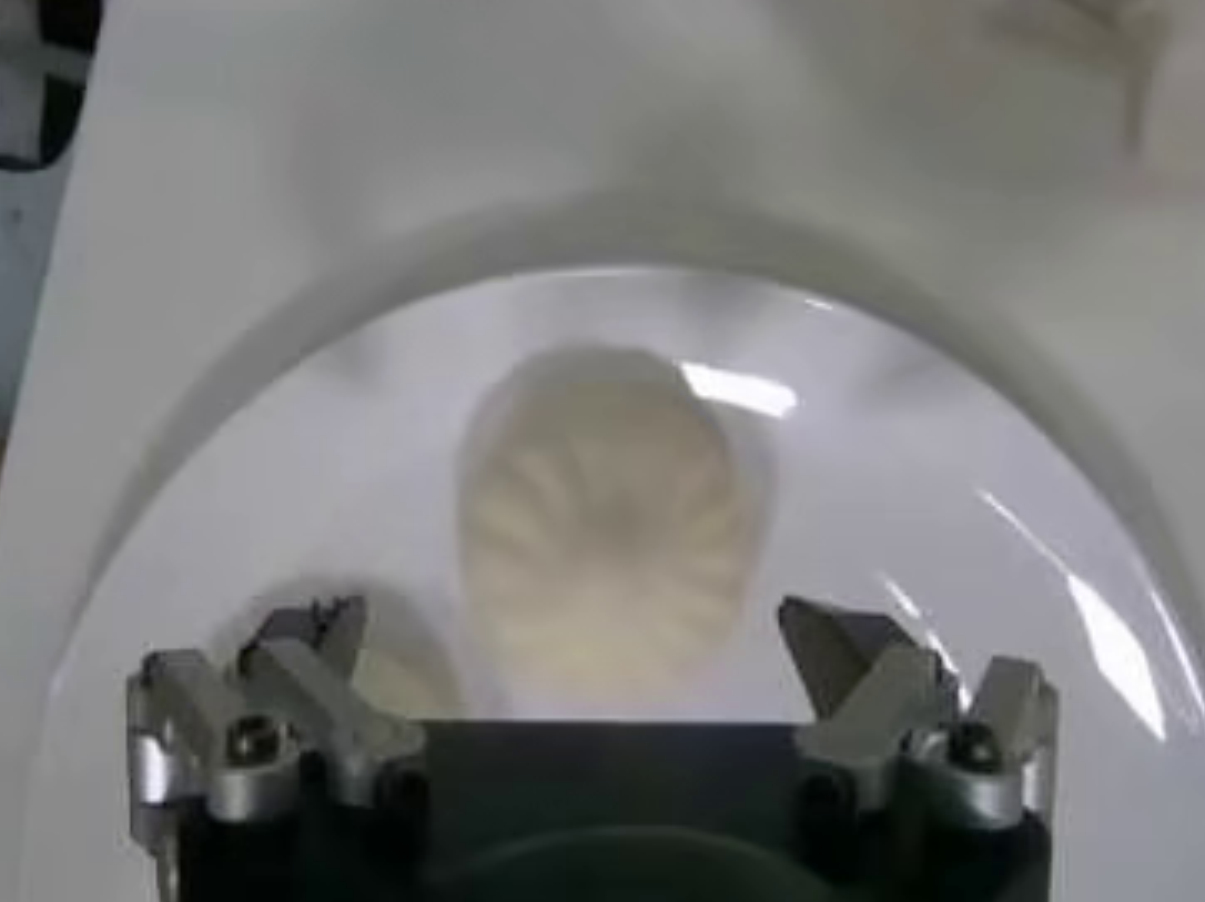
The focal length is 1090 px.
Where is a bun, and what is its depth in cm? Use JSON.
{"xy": [607, 517], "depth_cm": 30.5}
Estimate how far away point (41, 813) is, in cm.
28.7
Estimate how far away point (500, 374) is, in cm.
29.8
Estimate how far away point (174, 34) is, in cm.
32.9
